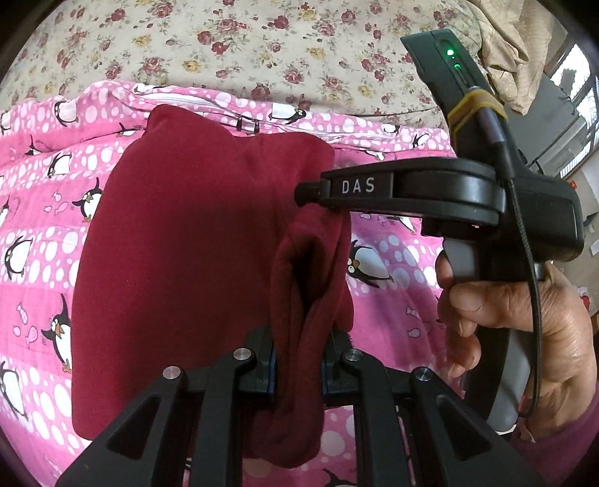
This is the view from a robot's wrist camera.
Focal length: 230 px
Ranking the point at x=377, y=350 and the point at x=129, y=351 by distance from the camera, which comes out farther? -> point at x=377, y=350
Depth reading at the point at x=224, y=280, in metres? Just the number. -> 0.122
Check whether the distance from the camera to the point at x=168, y=311 exceeds 0.074 m. -> yes
